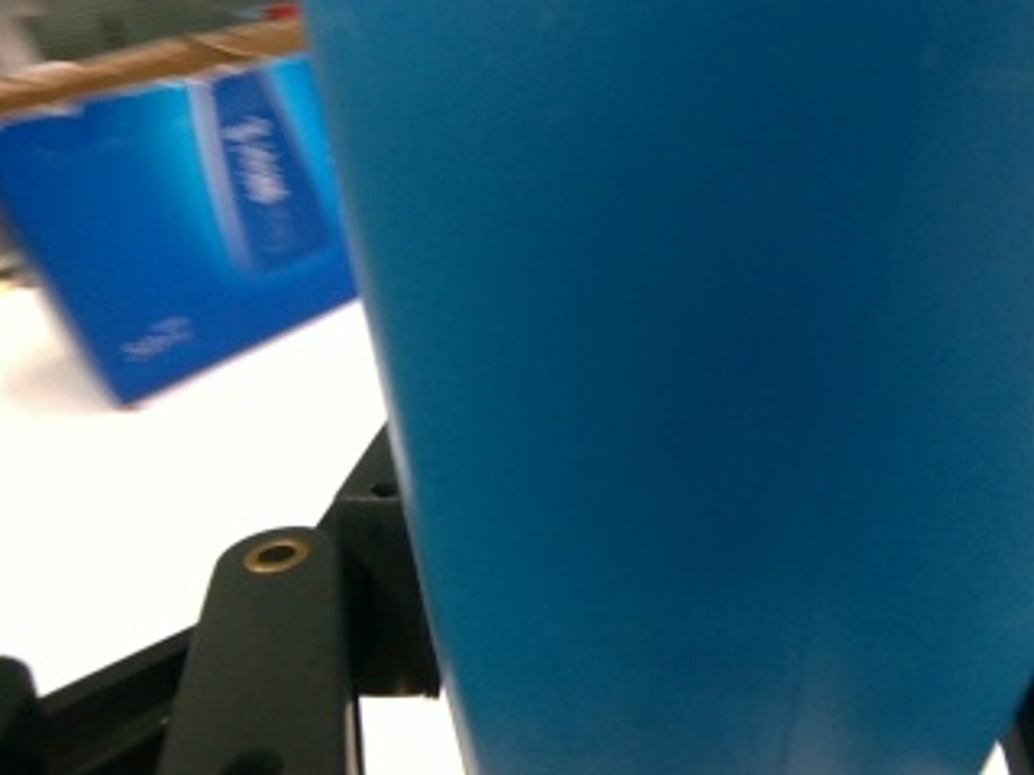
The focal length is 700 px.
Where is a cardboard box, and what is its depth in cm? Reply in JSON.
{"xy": [147, 153], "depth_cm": 36.3}
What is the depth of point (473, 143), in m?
0.04
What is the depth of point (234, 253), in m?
0.42
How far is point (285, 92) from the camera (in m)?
0.40
